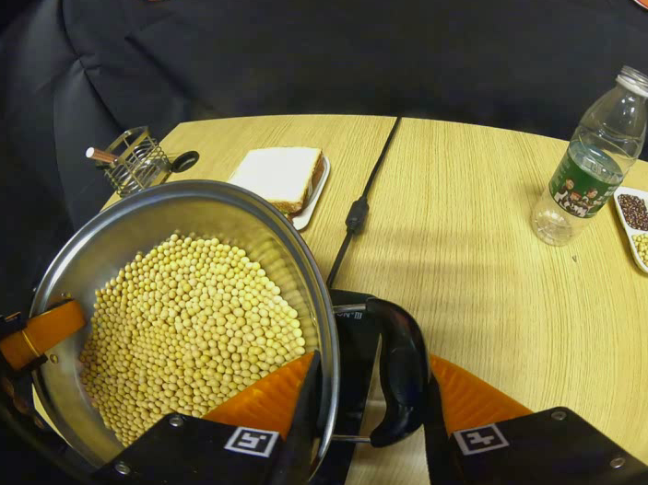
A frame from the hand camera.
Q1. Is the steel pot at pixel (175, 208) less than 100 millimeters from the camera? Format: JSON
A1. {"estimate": false}

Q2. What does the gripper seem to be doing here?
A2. Gripping a pot by its handle

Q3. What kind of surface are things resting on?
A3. A light wood-grain table

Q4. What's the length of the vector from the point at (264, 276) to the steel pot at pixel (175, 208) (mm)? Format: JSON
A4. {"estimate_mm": 96}

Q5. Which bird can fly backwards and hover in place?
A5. A hummingbird

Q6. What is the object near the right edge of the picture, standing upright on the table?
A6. A clear plastic bottle with a green label

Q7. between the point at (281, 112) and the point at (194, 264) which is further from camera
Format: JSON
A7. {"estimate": "point at (281, 112)"}

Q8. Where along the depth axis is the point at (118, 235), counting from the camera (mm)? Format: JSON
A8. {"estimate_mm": 217}

